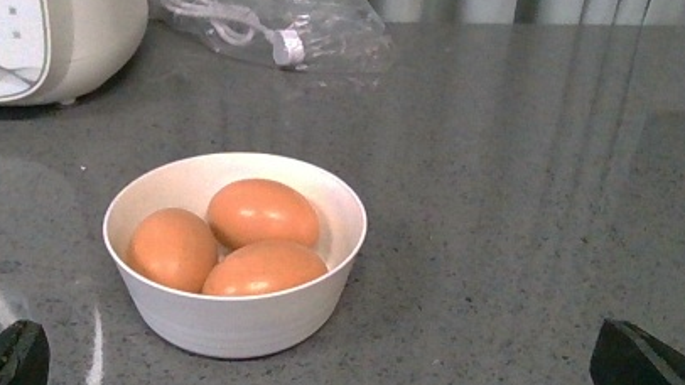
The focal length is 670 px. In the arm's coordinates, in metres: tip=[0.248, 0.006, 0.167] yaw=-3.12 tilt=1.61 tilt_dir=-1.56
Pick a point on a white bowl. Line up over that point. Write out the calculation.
White bowl: at (238, 326)
Spot straight below the gripper: below the image
Gap right in the image: about -0.017 m
Gap up in the image: about 0.136 m
Image right, in the arm's axes = (cos(yaw), sin(yaw)) = (cos(-3.12), sin(-3.12)) = (-1.000, -0.022)
Image up, in the arm's axes = (-sin(yaw), cos(yaw)) = (0.022, -1.000)
Move = gap right * image right + gap up * image up = -0.017 * (-1.000, -0.022) + 0.136 * (0.022, -1.000) = (0.020, -0.136) m
Target = tip + move = (0.248, 0.006) + (0.020, -0.136) = (0.268, -0.130) m
Distance to move = sqrt(0.020^2 + (-0.136)^2) = 0.137 m
Already lined up (within 0.02 m)? 0.137 >= 0.02, so no
